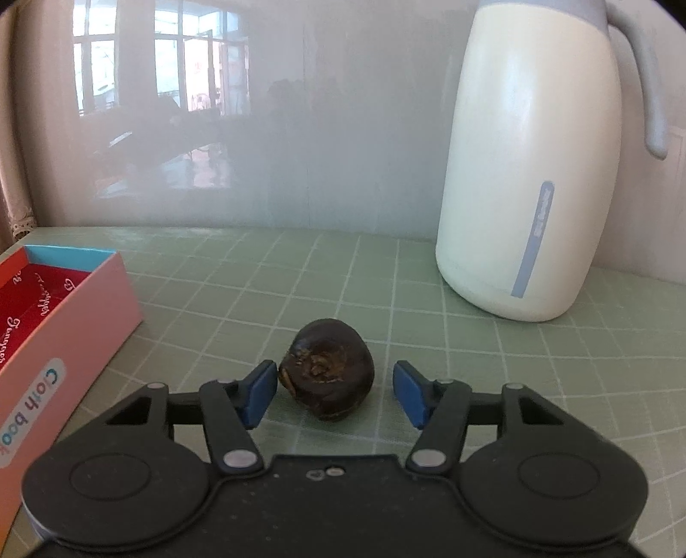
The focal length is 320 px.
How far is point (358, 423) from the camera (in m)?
0.153
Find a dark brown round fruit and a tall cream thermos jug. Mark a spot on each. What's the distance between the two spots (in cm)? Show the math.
Dark brown round fruit: pixel (328, 374), depth ≈ 14.7 cm
Tall cream thermos jug: pixel (531, 171), depth ≈ 15.3 cm
Difference in the image plane ≈ 16.1 cm
Depth difference = 15.3 − 14.7 = 0.6 cm
Distance = √(difference in the image plane² + depth difference²) = √(16.1² + 0.6²) = 16.1 cm
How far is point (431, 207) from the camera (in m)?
0.314
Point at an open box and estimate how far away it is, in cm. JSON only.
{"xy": [73, 318], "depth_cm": 14.5}
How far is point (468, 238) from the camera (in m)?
0.205
